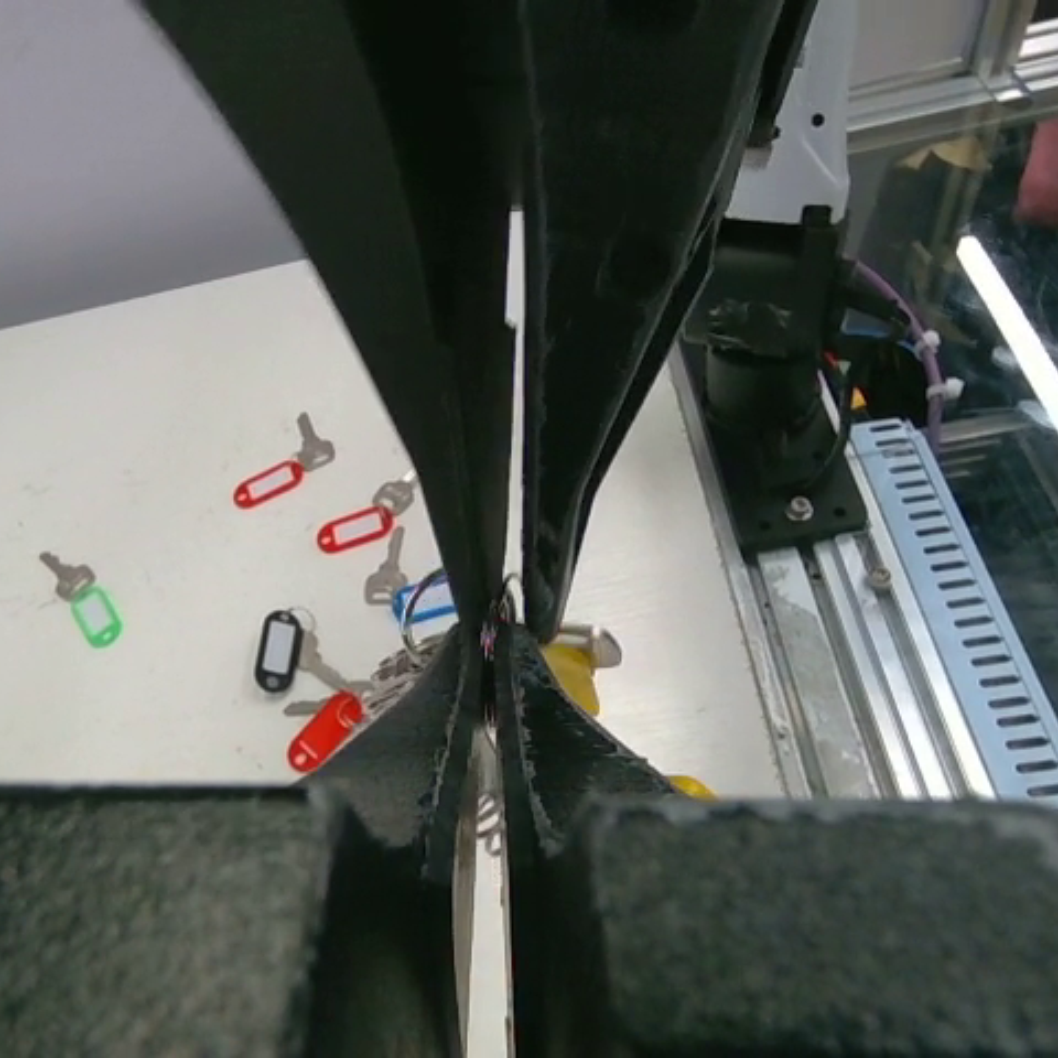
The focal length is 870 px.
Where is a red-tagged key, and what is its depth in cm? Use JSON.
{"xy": [340, 717], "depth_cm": 45.7}
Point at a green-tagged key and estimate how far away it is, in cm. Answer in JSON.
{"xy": [93, 611], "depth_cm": 53.6}
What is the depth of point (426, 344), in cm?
11.1
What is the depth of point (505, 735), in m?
0.095
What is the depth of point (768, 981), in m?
0.030
